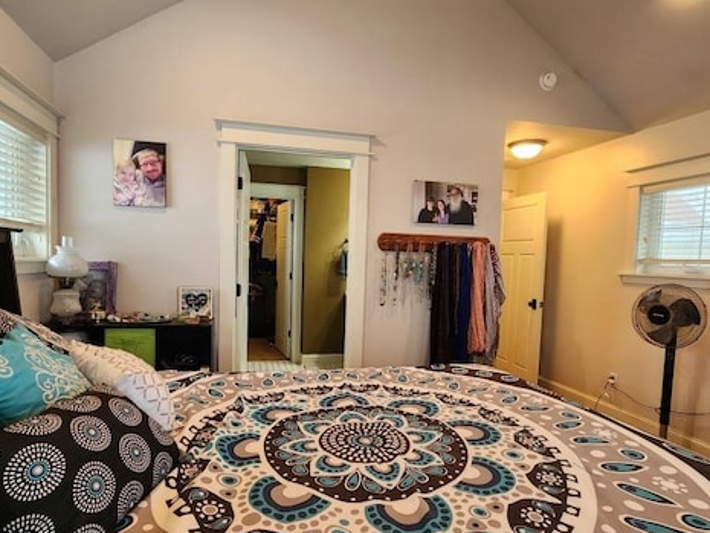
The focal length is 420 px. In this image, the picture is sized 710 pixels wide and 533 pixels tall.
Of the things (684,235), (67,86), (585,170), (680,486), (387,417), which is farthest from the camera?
(585,170)

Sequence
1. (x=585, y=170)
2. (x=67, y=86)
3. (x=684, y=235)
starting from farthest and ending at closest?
(x=585, y=170), (x=684, y=235), (x=67, y=86)

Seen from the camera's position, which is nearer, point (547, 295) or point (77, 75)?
point (77, 75)

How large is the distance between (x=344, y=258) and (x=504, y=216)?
5.45 ft

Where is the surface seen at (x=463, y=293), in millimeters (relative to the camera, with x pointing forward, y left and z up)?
(3126, -777, -209)

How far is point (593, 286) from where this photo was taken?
3.75 meters

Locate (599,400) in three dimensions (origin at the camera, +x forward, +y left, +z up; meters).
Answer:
(3.63, -2.04, -1.14)

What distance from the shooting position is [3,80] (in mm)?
1990

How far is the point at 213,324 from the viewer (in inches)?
103

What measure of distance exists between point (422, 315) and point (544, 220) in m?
1.44

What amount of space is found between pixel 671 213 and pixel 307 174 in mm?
3197

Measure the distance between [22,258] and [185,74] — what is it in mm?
1461

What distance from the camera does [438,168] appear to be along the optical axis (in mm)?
3166

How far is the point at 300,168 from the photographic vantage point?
4.75m

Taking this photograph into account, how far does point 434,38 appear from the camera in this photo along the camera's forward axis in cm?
313

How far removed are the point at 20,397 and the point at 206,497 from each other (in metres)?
0.48

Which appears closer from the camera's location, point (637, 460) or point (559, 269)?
point (637, 460)

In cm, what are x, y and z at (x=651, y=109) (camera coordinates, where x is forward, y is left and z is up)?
(324, -211, 112)

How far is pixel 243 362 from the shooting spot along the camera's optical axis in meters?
3.02

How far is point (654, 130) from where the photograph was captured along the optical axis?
3.34 metres

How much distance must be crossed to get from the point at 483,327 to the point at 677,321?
1.12 meters

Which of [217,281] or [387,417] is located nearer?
[387,417]

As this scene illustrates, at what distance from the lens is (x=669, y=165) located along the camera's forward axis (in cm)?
322
